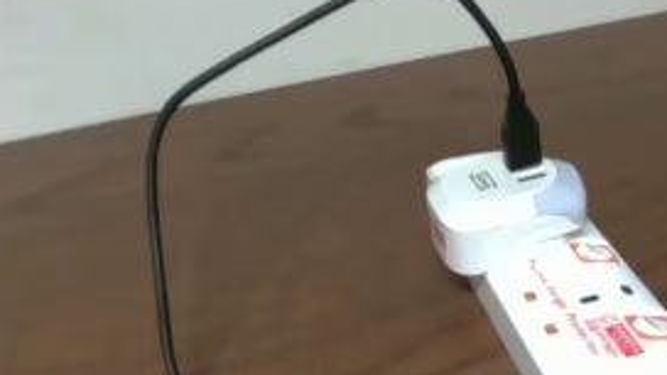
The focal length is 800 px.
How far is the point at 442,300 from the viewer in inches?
14.54

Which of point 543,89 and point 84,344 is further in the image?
point 543,89

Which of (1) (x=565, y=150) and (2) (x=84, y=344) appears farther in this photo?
(1) (x=565, y=150)

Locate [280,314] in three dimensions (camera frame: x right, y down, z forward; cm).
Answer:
(-2.4, 6.1, 38.0)

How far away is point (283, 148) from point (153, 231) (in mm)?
124

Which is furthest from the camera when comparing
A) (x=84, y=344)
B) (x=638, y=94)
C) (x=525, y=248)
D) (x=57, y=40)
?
(x=57, y=40)

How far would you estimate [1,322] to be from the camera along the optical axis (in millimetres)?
420

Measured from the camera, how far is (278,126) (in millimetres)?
562

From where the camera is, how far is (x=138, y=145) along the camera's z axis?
1.877 ft

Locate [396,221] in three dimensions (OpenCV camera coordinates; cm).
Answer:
(3.5, 1.9, 43.3)

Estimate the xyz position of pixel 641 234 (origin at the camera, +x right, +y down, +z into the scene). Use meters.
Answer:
(0.158, 0.024, 0.394)

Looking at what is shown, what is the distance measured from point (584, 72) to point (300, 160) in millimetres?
221

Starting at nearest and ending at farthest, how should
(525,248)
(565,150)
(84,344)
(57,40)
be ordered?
(525,248) < (84,344) < (565,150) < (57,40)

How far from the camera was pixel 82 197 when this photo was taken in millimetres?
522

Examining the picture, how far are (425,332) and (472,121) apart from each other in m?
0.207

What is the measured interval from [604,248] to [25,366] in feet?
0.897

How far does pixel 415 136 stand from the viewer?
1.691ft

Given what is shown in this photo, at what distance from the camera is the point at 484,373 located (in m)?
0.323

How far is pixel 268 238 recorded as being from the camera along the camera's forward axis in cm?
44.0

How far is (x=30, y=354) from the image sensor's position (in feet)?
1.279

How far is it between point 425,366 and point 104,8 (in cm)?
37.0

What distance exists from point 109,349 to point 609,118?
0.331 m
